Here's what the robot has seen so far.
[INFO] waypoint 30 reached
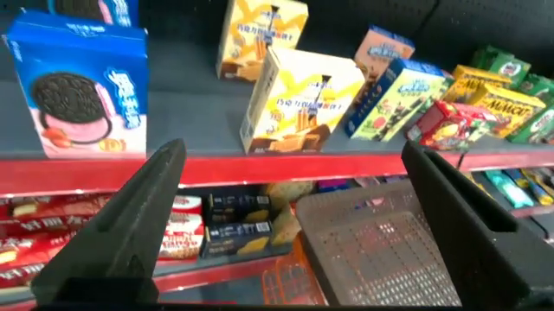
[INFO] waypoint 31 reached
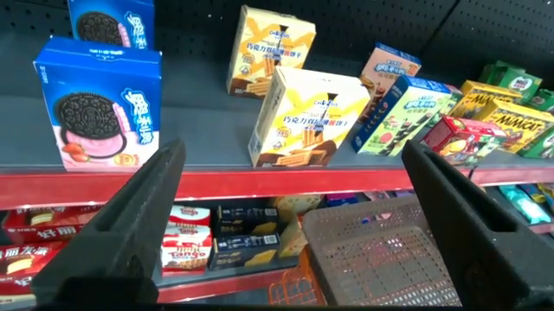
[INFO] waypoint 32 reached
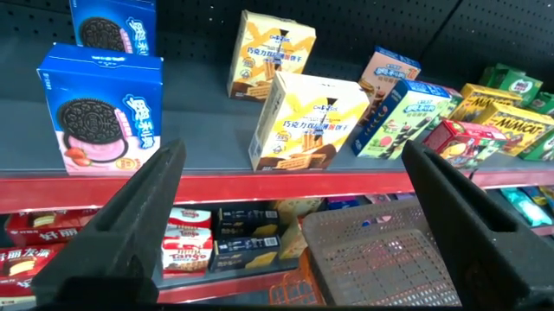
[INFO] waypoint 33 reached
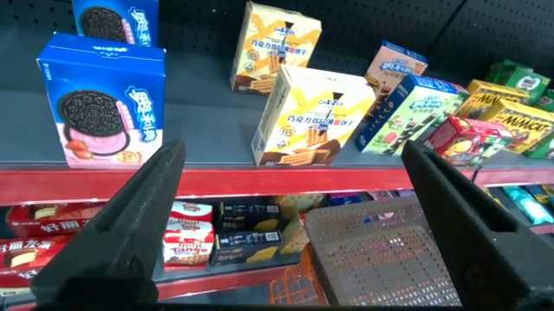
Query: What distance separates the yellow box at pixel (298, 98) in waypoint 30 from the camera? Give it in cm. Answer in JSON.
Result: {"value_cm": 32}
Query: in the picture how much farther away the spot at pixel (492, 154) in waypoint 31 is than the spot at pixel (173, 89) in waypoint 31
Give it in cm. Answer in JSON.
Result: {"value_cm": 20}
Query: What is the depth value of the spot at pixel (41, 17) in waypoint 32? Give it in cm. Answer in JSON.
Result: {"value_cm": 43}
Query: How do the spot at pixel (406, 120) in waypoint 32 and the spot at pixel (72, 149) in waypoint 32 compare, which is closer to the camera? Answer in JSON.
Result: {"value": "spot at pixel (72, 149) in waypoint 32"}
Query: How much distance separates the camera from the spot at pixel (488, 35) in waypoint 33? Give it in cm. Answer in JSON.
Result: {"value_cm": 69}
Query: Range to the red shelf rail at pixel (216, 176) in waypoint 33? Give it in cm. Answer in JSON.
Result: {"value_cm": 36}
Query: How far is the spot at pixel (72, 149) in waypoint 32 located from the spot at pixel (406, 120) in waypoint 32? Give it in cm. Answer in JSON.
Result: {"value_cm": 43}
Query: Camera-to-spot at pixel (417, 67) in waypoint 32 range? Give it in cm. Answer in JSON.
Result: {"value_cm": 47}
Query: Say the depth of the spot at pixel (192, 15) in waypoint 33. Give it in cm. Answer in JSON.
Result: {"value_cm": 49}
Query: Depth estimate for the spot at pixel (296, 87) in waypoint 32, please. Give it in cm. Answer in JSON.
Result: {"value_cm": 31}
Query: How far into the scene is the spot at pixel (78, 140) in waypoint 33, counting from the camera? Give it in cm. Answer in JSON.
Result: {"value_cm": 27}
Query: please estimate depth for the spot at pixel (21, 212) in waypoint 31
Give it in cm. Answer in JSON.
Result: {"value_cm": 53}
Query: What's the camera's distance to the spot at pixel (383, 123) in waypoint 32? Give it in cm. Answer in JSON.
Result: {"value_cm": 43}
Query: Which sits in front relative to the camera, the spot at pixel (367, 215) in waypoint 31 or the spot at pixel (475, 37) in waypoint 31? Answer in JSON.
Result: {"value": "spot at pixel (367, 215) in waypoint 31"}
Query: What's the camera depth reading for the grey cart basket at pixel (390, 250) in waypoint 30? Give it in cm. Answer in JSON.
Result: {"value_cm": 53}
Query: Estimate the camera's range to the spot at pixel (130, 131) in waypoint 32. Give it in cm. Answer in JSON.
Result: {"value_cm": 27}
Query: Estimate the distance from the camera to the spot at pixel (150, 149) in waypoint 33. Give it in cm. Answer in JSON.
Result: {"value_cm": 30}
